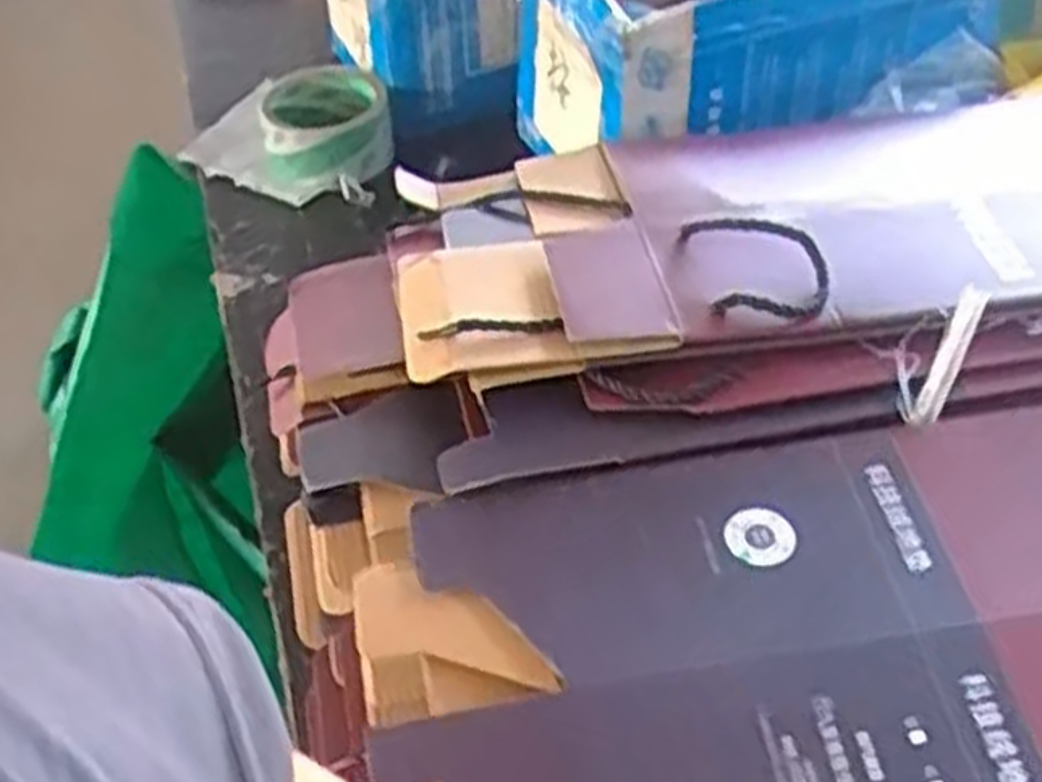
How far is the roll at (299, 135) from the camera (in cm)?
82.5
